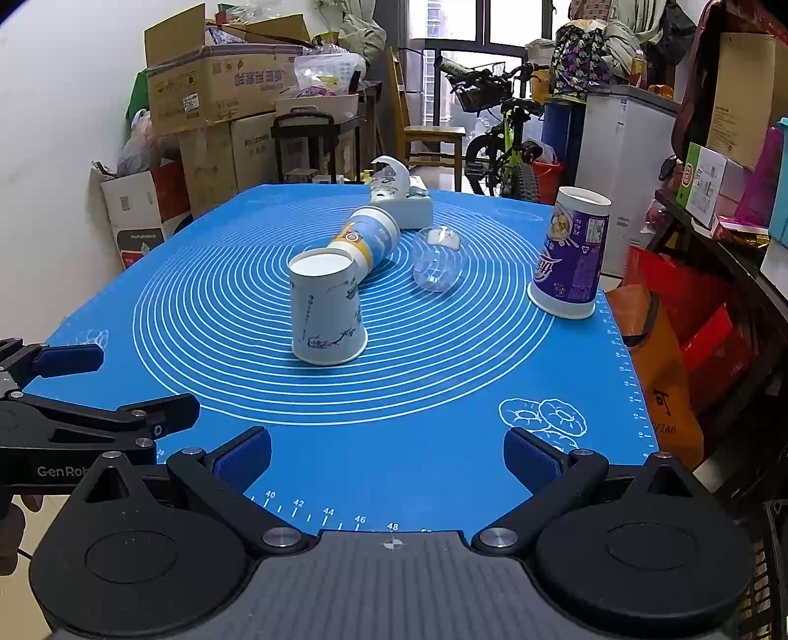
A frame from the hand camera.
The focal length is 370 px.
**A crop window is centered on the bicycle. To re-center it on the white paper cup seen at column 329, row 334, which way should it slide, left or right?
A: left
B: right**
A

**If a torch held at the camera lights two identical objects, which ends up lit more strongly, the white paper cup or the bicycle?
A: the white paper cup
B: the bicycle**
A

**If the white paper cup were nudged slightly to the left from the camera's view, would the white paper cup and the bicycle end up further apart or closer together?
A: closer together
B: further apart**
B

**Under the rule 'ignore the white paper cup unless it is the farther of it and the bicycle from the lens', is the white paper cup ignored?
A: yes
B: no**
A

